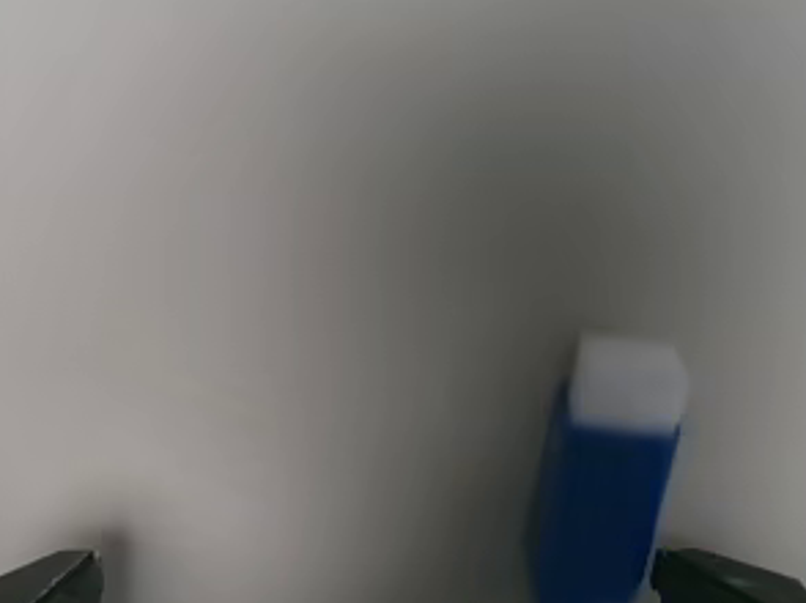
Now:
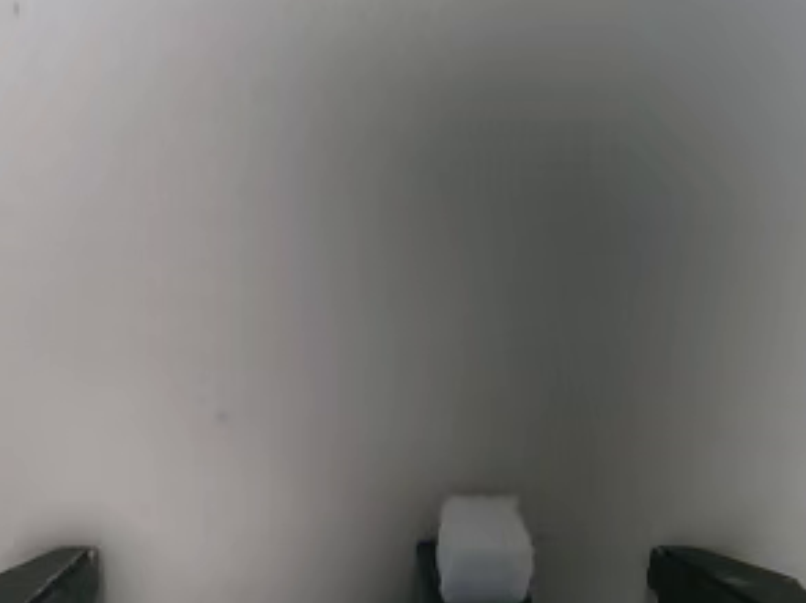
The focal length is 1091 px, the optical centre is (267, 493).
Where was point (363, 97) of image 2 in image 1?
out of view
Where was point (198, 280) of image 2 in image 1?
out of view
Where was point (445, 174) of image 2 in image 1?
out of view
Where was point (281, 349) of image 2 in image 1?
out of view
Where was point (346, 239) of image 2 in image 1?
out of view
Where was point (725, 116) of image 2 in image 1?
out of view
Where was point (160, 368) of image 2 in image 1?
out of view
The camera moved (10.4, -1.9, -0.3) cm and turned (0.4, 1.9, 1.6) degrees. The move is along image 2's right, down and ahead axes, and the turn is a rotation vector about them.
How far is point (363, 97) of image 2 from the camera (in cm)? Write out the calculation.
In image 1: out of view, so can't triangulate
Depth: about 9.4 cm
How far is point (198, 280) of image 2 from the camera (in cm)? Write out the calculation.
In image 1: out of view, so can't triangulate
Depth: about 10.3 cm
